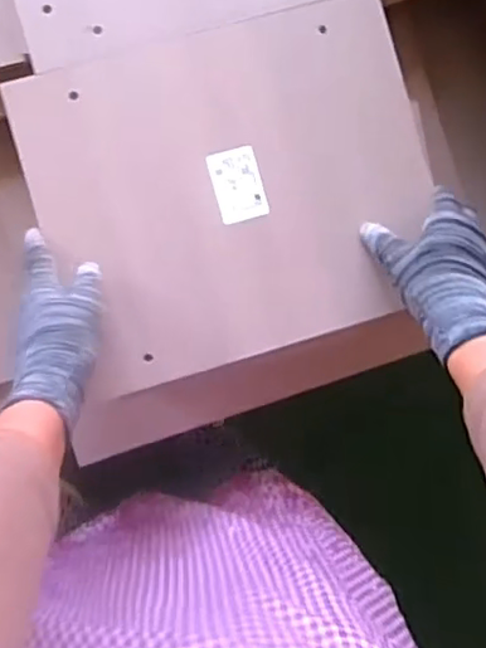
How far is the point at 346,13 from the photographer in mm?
618

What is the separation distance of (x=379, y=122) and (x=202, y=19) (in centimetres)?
17.9

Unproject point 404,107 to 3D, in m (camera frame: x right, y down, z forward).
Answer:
(0.142, -0.189, 0.633)

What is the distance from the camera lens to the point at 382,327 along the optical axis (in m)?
0.77

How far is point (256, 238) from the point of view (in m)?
0.64

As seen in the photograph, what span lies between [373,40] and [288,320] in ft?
0.84

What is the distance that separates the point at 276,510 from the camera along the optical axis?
2.596 feet

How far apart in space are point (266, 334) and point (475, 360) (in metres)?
0.19

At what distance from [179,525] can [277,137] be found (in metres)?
0.40

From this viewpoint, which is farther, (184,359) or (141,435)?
(141,435)

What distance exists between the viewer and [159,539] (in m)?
0.76

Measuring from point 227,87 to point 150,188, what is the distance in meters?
0.11

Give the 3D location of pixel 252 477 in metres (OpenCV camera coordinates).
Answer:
(0.010, 0.166, 0.867)

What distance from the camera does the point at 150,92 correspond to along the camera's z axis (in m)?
0.60

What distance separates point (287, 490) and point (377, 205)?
34.1cm

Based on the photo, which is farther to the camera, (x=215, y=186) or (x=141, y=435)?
(x=141, y=435)

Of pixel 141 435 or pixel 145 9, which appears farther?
pixel 141 435

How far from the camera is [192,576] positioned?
2.100ft

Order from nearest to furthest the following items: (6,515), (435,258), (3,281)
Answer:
(6,515)
(435,258)
(3,281)

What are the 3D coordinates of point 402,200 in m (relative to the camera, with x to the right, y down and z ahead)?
(0.139, -0.108, 0.641)

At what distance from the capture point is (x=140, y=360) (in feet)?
2.08

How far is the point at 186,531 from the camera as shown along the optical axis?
75.1 centimetres

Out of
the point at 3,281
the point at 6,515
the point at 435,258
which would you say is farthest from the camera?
the point at 3,281
